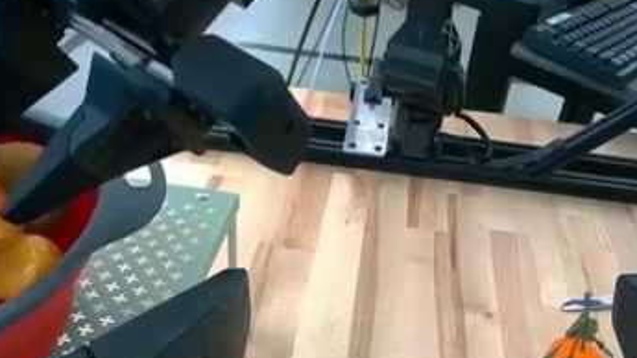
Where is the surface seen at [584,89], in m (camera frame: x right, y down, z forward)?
(0.369, -0.124, 0.797)

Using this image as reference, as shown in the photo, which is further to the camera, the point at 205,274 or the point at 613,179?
the point at 613,179

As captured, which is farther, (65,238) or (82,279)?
(82,279)

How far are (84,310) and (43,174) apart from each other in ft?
0.403

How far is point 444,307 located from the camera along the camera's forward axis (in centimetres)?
52.5

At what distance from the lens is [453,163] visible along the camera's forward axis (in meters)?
0.687

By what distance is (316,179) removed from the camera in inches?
26.44

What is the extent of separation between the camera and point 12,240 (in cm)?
25.4

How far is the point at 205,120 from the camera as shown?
0.252m

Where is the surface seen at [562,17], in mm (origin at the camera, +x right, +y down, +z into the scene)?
(369, -244, 874)

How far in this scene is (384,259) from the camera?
572 millimetres

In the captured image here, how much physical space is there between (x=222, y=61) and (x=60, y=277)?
0.109 meters

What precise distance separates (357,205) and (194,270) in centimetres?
29.9

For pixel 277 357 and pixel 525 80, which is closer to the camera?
pixel 277 357

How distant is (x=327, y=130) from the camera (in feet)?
2.411

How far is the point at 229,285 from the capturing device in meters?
0.099

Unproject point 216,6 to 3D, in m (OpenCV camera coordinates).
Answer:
(-0.042, -0.073, 0.260)

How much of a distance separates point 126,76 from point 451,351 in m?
0.362

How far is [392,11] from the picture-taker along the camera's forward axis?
1302mm

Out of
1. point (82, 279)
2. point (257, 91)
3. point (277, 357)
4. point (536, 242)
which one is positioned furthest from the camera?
point (536, 242)

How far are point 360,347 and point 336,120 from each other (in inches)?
13.43

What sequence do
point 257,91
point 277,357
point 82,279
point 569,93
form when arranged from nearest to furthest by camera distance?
1. point 257,91
2. point 82,279
3. point 277,357
4. point 569,93

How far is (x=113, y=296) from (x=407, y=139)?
417mm
